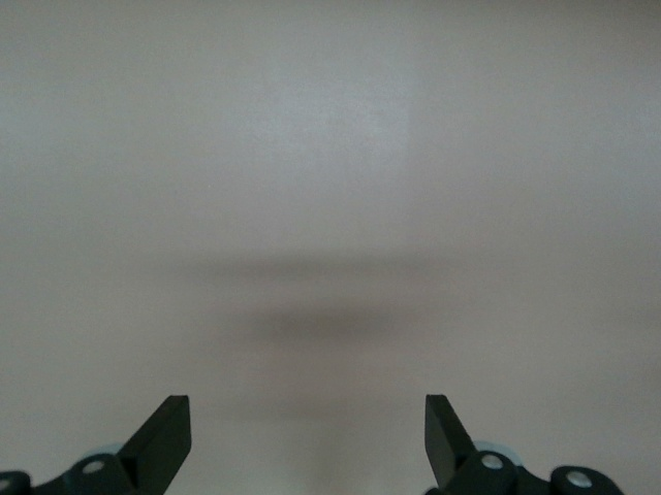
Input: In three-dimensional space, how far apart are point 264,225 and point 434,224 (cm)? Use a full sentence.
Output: Point 434,224 lies at a distance from point 264,225 of about 24.0 centimetres.
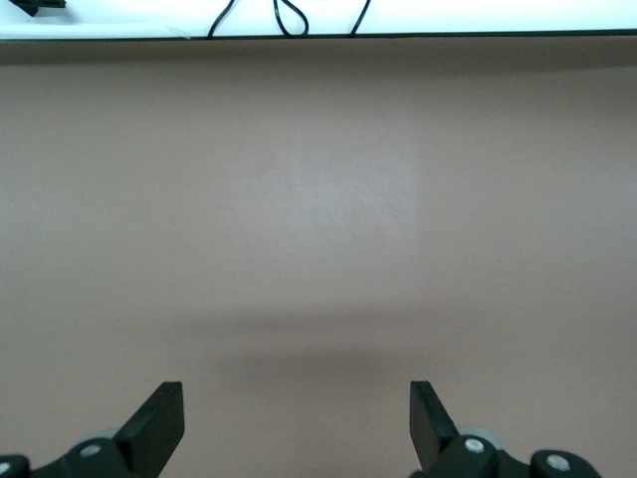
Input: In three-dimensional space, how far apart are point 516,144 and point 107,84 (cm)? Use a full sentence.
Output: Point 107,84 lies at a distance from point 516,144 of about 63.8 centimetres.
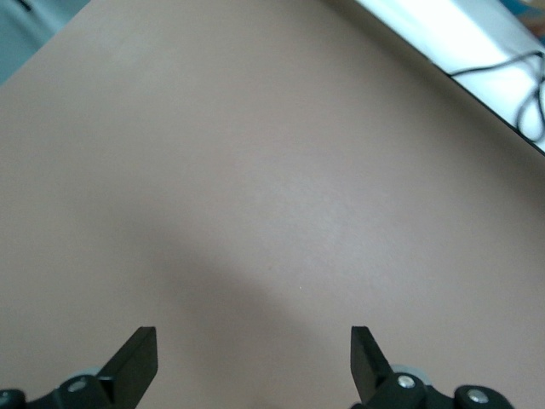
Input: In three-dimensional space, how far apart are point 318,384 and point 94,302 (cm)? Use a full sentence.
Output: Point 94,302 lies at a distance from point 318,384 of about 30.8 centimetres.
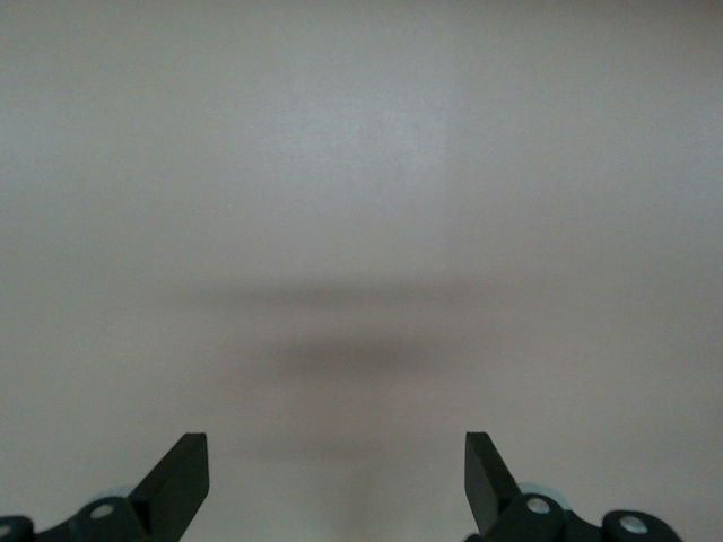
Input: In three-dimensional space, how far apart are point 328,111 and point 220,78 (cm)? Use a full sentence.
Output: Point 220,78 lies at a distance from point 328,111 of about 13.7 centimetres.
